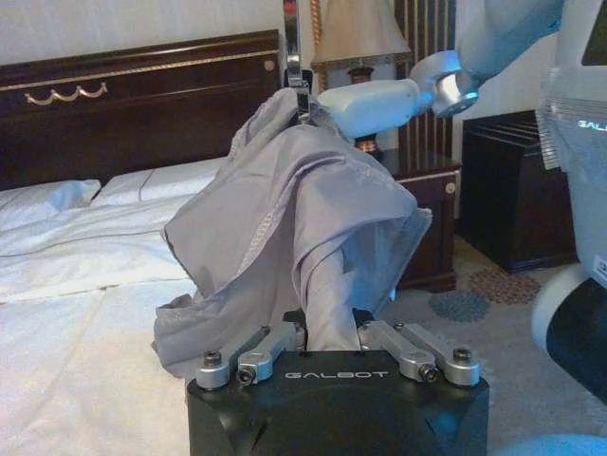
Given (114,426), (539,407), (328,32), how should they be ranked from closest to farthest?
1. (114,426)
2. (539,407)
3. (328,32)

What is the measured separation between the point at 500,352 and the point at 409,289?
1.595 ft

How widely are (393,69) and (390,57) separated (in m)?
0.385

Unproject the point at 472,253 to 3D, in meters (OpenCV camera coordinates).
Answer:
(0.906, 0.109, 2.012)

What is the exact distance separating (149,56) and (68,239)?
100.2cm

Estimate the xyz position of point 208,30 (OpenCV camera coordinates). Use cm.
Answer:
(-44.0, -91.6, 168.6)

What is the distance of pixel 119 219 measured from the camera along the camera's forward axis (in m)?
1.127

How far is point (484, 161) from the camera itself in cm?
185.5

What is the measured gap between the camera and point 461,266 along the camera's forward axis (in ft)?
6.243

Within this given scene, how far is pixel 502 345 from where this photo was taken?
1.384 m

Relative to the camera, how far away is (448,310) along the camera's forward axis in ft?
5.244

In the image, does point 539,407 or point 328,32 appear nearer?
point 539,407

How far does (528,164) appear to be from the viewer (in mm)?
1570

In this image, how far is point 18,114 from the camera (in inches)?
65.18

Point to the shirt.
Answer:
[294,228]

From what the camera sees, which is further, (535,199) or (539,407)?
(535,199)

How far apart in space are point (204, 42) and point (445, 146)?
4.340 ft

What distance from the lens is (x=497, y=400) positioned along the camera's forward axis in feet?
3.818
